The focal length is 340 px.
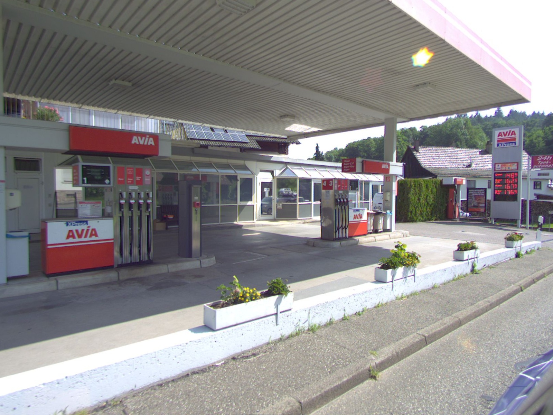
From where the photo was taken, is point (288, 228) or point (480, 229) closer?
point (288, 228)

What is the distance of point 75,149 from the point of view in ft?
18.8

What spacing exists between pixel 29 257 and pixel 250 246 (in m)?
5.98

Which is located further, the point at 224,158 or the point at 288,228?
the point at 224,158

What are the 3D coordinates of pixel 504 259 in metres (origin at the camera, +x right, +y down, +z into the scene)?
(5.68, 1.26, 9.00)

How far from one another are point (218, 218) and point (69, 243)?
1015 cm

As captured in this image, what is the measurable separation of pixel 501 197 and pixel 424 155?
25956 millimetres

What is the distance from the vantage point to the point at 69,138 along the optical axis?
5.74 metres

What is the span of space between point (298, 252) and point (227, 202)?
24.3 feet

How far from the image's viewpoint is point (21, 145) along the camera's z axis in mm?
5293

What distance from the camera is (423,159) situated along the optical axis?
1881 inches

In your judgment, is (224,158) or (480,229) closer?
(224,158)

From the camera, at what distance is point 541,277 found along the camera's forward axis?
7.53 metres

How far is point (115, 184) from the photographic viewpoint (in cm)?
648

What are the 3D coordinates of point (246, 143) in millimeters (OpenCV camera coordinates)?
(-2748, -5693, 31273)

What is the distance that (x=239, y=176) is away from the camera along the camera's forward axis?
16752mm

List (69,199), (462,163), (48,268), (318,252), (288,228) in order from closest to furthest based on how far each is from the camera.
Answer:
(48,268)
(318,252)
(69,199)
(288,228)
(462,163)

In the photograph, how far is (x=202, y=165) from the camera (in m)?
16.2

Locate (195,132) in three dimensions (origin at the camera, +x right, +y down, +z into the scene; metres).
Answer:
(-7.26, -6.42, 30.03)

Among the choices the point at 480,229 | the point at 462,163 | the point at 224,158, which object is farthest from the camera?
the point at 462,163

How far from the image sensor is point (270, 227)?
1611cm

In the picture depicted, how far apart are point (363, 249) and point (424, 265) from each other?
7.51 feet

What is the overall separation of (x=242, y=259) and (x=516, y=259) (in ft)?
23.3
